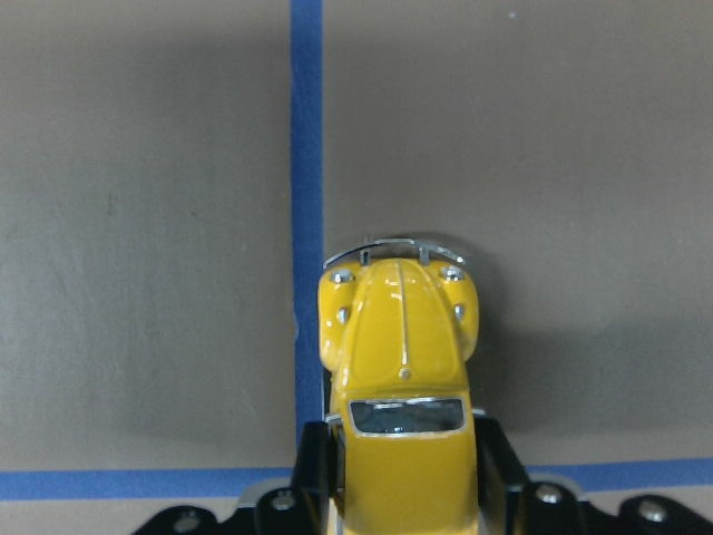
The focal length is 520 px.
> How far must the fingertips go to be at the car @ x=401, y=357? [centimetres]
3.9 centimetres.
